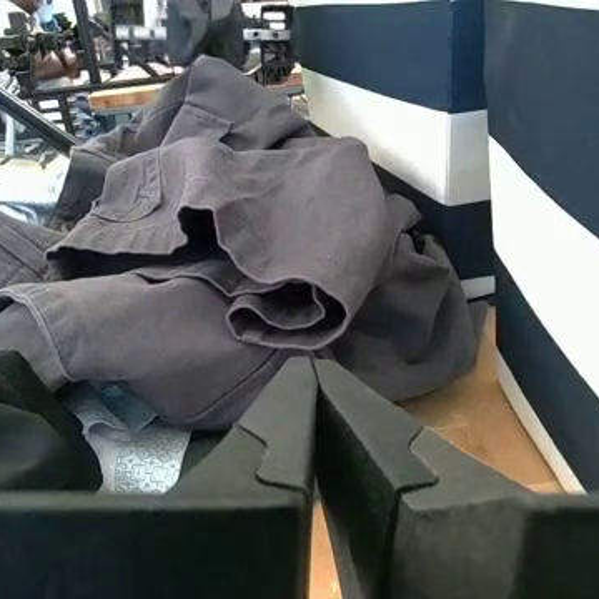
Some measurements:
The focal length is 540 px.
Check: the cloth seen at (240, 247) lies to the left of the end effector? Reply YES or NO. YES.
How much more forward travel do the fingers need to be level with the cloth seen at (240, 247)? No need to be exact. 0.17 meters forward.
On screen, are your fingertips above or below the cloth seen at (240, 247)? Below.
